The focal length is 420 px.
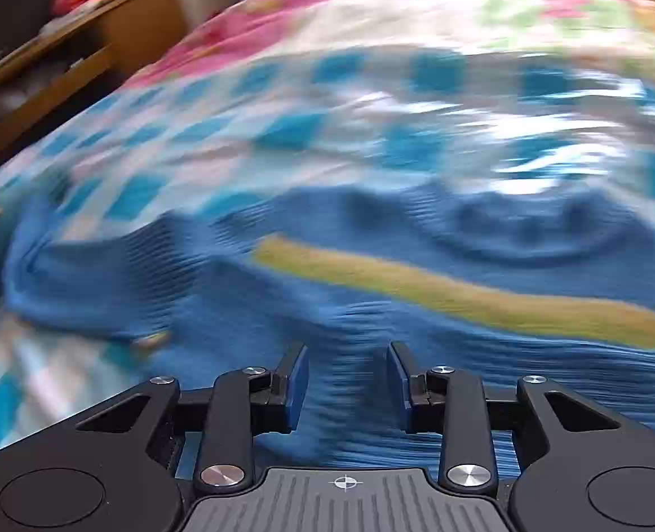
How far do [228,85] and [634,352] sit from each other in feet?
1.693

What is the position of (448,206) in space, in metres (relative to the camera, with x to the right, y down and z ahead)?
(0.079, -0.039, 0.266)

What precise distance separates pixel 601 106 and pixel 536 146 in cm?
9.3

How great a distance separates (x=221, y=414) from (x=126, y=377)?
198mm

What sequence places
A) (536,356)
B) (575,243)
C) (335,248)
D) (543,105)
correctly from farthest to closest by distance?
1. (543,105)
2. (335,248)
3. (575,243)
4. (536,356)

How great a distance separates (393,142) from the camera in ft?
1.127

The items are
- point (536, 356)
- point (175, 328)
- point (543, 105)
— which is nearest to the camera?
point (536, 356)

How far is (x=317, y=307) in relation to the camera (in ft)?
0.732

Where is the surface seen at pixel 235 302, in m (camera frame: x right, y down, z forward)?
(-0.051, 0.021, 0.231)

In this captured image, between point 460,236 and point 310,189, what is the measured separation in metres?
0.115

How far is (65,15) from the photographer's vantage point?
1018 millimetres

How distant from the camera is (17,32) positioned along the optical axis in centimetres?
100.5

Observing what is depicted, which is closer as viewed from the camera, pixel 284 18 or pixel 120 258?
pixel 120 258

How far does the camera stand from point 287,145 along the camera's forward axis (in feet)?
1.188

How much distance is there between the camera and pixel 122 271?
29.1 cm

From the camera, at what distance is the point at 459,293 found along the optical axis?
0.222 meters

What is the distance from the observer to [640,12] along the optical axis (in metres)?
0.494

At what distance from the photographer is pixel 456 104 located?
0.358 metres

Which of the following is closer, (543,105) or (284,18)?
(543,105)

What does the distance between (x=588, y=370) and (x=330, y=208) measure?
19.4 centimetres

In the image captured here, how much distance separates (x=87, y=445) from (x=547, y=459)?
0.253ft

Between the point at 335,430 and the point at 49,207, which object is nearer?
the point at 335,430

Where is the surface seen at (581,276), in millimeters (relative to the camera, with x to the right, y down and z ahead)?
(140, 7, 202)
